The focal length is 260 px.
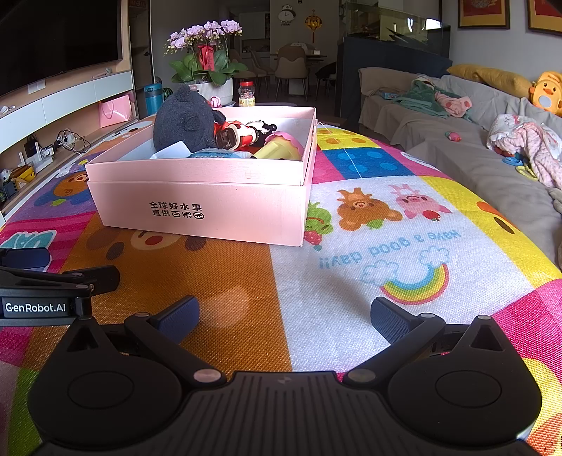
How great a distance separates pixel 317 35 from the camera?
4.016 metres

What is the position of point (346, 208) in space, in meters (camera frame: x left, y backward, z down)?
(-0.056, -0.233, -0.026)

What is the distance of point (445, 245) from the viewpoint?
18.2 centimetres

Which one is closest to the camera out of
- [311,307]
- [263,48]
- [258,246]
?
[311,307]

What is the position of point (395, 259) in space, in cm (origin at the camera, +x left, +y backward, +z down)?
(-8.0, -17.7, 1.6)

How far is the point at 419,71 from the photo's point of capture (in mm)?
1585

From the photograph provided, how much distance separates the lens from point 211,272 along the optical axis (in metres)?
0.174

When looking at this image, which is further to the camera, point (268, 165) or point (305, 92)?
point (305, 92)

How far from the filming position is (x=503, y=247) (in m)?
0.175

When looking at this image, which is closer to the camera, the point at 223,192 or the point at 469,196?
the point at 223,192

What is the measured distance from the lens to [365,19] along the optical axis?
1.716 metres

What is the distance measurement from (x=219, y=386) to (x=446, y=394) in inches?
2.07

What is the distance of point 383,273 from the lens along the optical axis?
16.9 centimetres

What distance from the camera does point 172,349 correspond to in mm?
66

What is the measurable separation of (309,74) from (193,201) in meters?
4.283

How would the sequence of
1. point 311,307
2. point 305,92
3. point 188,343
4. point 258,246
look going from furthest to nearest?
point 305,92 > point 258,246 > point 311,307 > point 188,343

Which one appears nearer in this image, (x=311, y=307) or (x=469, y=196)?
(x=311, y=307)

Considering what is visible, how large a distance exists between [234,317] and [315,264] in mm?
68

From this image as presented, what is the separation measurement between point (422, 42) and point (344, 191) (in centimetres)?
241.0

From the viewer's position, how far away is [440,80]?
4.765 feet

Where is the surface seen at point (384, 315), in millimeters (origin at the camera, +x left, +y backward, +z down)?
(-45, -110, 35)

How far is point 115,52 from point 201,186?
2606 millimetres

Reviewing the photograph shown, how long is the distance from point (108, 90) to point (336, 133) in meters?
2.270
